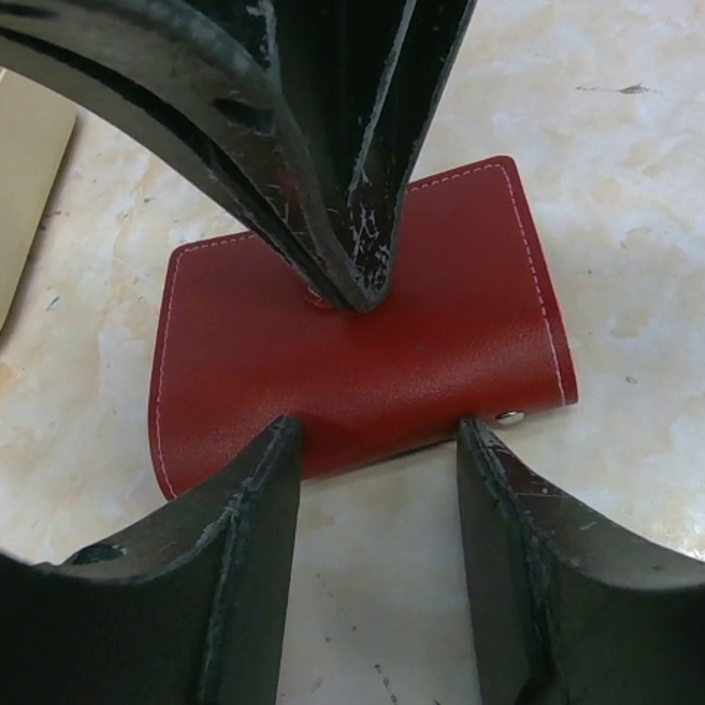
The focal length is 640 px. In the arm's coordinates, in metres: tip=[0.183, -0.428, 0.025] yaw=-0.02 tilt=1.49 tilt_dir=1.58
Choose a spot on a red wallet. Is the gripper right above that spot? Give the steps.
Red wallet: pixel (457, 353)
Going straight down, the gripper lands at: (378, 435)
Offset right in the picture ≈ 0.022 m
Offset up in the picture ≈ 0.013 m
Picture right, in the arm's axes = (cos(yaw), sin(yaw)) = (cos(-0.02), sin(-0.02)) = (1.000, -0.020)
Picture up, in the arm's axes = (-sin(yaw), cos(yaw)) = (0.020, 1.000)
Move = offset right × picture right + offset up × picture up = 0.022 × (1.000, -0.020) + 0.013 × (0.020, 1.000) = (0.022, 0.013) m
Target = tip + move = (0.183, -0.428) + (0.022, 0.013) = (0.205, -0.415) m
Length of the move = √(0.022² + 0.013²) = 0.026 m
Lined up (within 0.02 m)? 0.026 ≥ 0.02, so no
